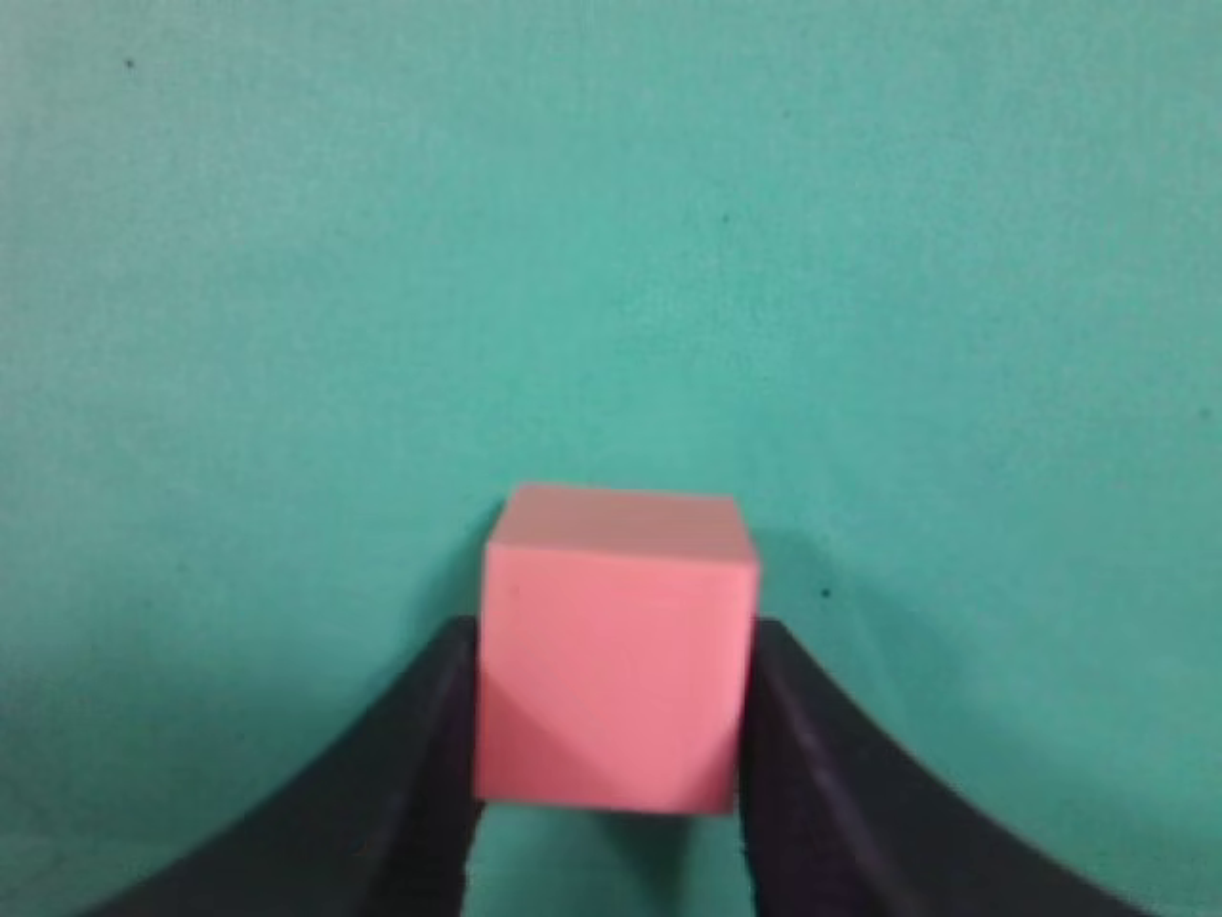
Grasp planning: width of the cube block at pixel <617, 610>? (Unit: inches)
Approximately 1.2 inches
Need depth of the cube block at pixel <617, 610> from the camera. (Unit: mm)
Approximately 108 millimeters
